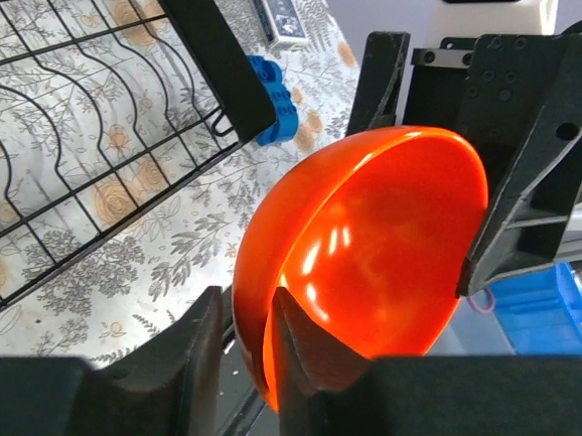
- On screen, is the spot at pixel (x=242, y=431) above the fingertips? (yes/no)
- No.
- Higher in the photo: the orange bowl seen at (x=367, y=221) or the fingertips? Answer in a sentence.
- The orange bowl seen at (x=367, y=221) is higher in the photo.
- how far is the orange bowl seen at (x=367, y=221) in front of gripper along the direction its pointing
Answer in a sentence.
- The along-axis distance from the fingertips to the orange bowl seen at (x=367, y=221) works out to 4.0 cm.
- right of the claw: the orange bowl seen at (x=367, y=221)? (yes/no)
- yes
